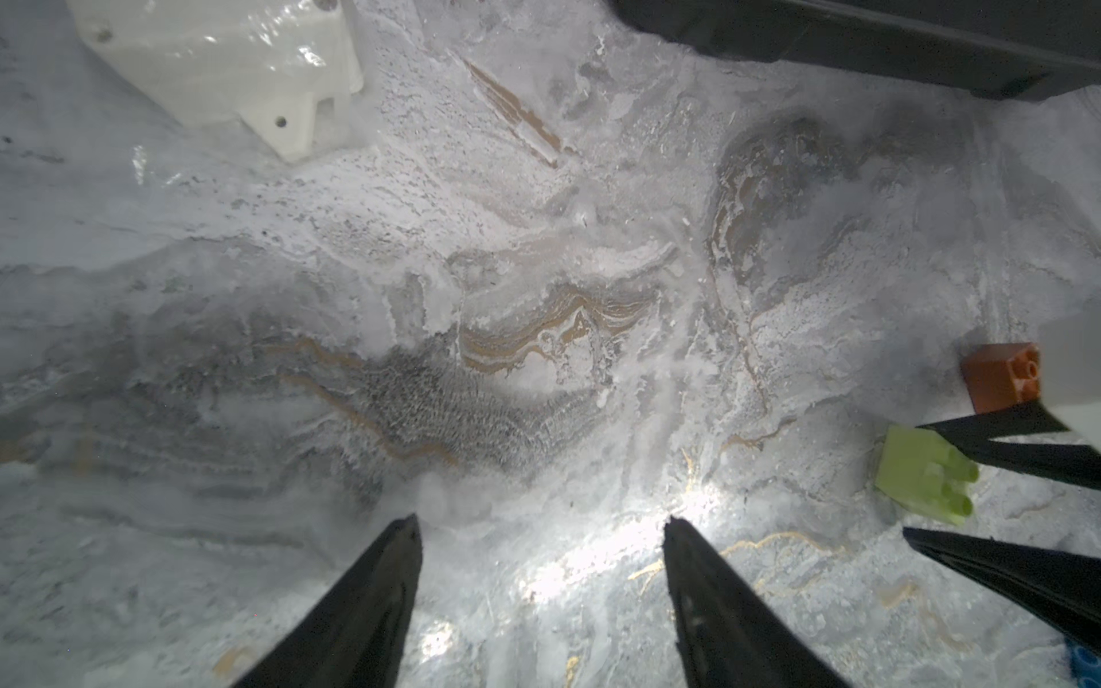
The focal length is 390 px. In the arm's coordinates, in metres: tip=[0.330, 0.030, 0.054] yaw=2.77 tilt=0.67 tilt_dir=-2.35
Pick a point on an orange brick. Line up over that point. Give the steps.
Orange brick: pixel (1000, 378)
Spot straight below the gripper: (505, 493)
Gap right in the picture ≈ 0.269 m
Gap up in the picture ≈ 0.037 m
Picture right, in the arm's axes = (cos(yaw), sin(yaw)) = (cos(2.77), sin(2.77)) = (-0.932, 0.363)
Picture up, in the arm's axes = (-sin(yaw), cos(yaw)) = (-0.363, -0.932)
Move = gap right · picture right + gap up · picture up = 0.269 · (-0.932, 0.363) + 0.037 · (-0.363, -0.932) = (-0.264, 0.063) m
Goal = tip + move = (0.330, 0.030) + (-0.264, 0.063) = (0.066, 0.093) m
Length of the move = √((-0.264)² + 0.063²) = 0.271 m
Lined up before the move (within 0.02 m)? 0.271 ≥ 0.02, so no
